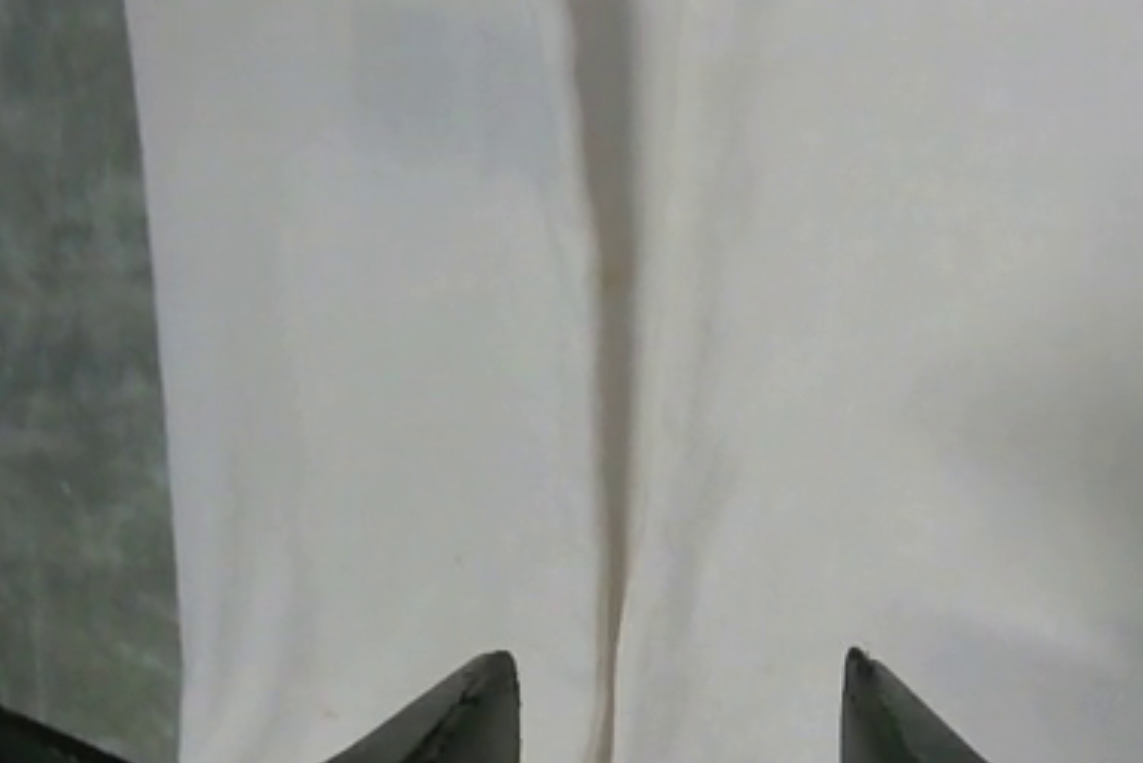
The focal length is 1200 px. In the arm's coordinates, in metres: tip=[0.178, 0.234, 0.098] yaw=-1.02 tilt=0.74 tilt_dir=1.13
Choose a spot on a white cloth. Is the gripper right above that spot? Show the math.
White cloth: pixel (907, 147)
Spot straight below the gripper: (907, 522)
Gap right in the picture ≈ -0.002 m
Gap up in the picture ≈ 0.067 m
Picture right, in the arm's axes = (cos(yaw), sin(yaw)) = (cos(-1.02), sin(-1.02)) = (0.523, -0.852)
Picture up, in the arm's axes = (-sin(yaw), cos(yaw)) = (0.852, 0.523)
Move = gap right * picture right + gap up * picture up = -0.002 * (0.523, -0.852) + 0.067 * (0.852, 0.523) = (0.056, 0.037) m
New position = tip + move = (0.178, 0.234) + (0.056, 0.037) = (0.234, 0.271) m
Length of the move = sqrt(0.056^2 + 0.037^2) = 0.067 m
Lined up (within 0.02 m)? 0.067 >= 0.02, so no
